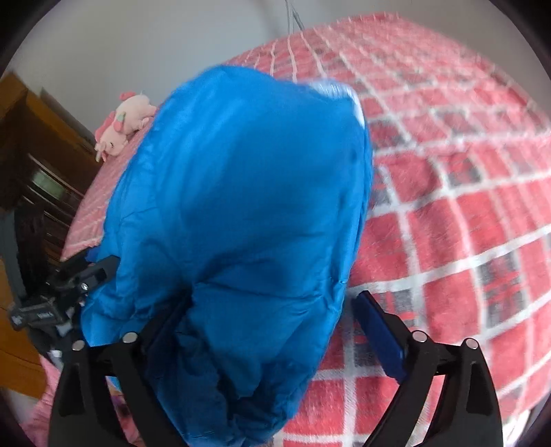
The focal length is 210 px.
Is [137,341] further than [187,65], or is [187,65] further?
[187,65]

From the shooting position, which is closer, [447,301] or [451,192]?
[447,301]

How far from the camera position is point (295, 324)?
96 mm

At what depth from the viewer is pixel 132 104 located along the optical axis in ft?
1.902

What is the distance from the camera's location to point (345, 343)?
0.376 ft

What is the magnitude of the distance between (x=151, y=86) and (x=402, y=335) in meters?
1.693

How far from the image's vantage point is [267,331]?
0.310 feet

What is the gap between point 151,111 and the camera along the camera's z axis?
649mm

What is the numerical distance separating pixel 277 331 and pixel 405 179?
14.2 cm

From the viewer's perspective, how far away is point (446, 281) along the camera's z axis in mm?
100

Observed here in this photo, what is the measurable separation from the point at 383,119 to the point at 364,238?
0.133 m

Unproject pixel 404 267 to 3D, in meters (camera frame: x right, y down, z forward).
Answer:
(0.083, 0.021, 0.117)

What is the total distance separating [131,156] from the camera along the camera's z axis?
1.593ft

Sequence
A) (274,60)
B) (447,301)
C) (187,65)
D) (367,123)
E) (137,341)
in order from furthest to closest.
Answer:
(187,65)
(274,60)
(367,123)
(447,301)
(137,341)

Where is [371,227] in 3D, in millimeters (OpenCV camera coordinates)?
(67, -5, 139)

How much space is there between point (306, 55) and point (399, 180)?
0.378 meters

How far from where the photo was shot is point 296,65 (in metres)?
0.306

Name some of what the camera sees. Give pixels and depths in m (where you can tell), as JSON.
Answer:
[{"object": "jacket", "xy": [240, 206]}, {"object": "pink plush toy", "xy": [124, 120], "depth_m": 0.579}]
